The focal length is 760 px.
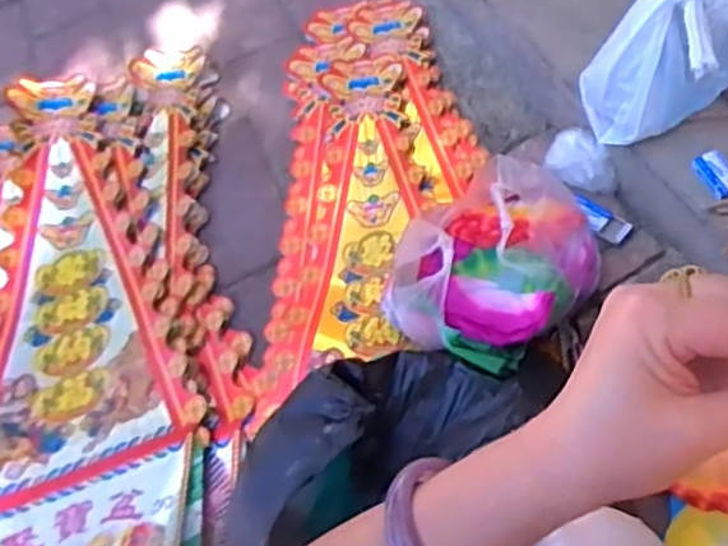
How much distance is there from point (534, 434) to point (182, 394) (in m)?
0.798

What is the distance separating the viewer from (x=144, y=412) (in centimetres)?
104.1

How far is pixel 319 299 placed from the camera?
106.2 centimetres

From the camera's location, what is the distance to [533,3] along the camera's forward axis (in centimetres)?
111.6

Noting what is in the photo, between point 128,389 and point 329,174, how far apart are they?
394 millimetres

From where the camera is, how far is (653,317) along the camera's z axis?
26.2cm

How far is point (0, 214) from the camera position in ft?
4.160

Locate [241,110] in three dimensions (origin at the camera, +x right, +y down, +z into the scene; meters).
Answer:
(-0.188, -0.277, 1.320)

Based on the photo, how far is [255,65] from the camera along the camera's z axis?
53.85 inches

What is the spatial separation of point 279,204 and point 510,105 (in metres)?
0.386

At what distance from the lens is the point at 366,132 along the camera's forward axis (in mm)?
1191

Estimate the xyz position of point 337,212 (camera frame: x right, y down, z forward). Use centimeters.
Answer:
(-2.8, -9.3, 113.4)

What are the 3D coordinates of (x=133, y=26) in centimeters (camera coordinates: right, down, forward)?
(-40.9, -46.9, 151.6)

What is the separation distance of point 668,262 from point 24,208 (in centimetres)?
94.4

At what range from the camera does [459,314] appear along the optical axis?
2.638 feet

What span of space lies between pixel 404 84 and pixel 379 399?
623mm

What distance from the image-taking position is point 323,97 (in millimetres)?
1263
